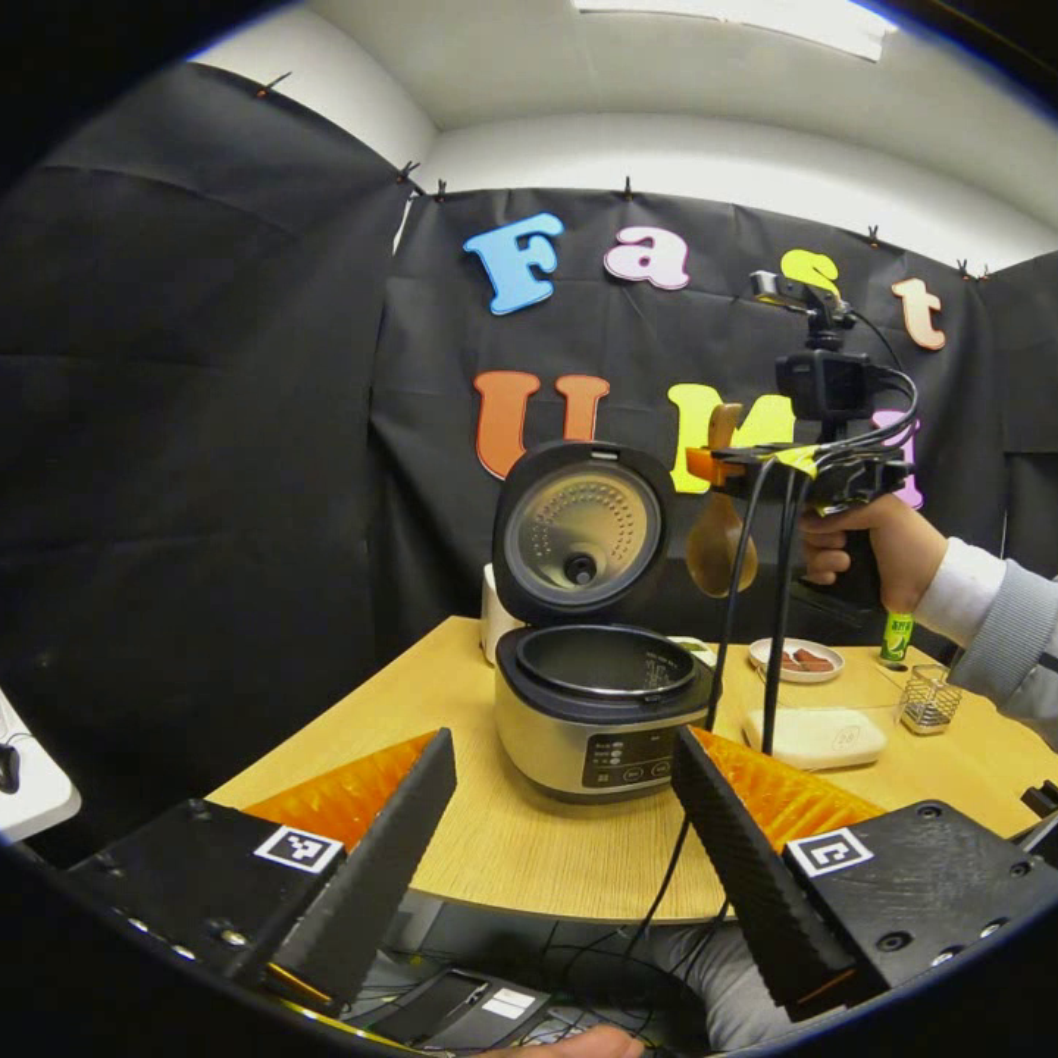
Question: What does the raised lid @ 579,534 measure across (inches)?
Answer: ~8.4 inches

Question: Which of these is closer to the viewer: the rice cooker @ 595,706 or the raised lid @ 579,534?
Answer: the rice cooker

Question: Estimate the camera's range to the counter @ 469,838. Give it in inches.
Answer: ~12.9 inches

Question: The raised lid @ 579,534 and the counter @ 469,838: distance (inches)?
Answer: ~16.0 inches

